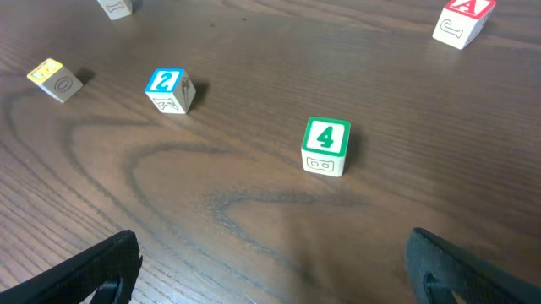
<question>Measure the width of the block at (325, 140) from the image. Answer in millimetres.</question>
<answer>About 29 mm</answer>
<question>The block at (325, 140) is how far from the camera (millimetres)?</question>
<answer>About 187 mm</answer>
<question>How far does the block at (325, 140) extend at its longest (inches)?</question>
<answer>About 1.6 in</answer>
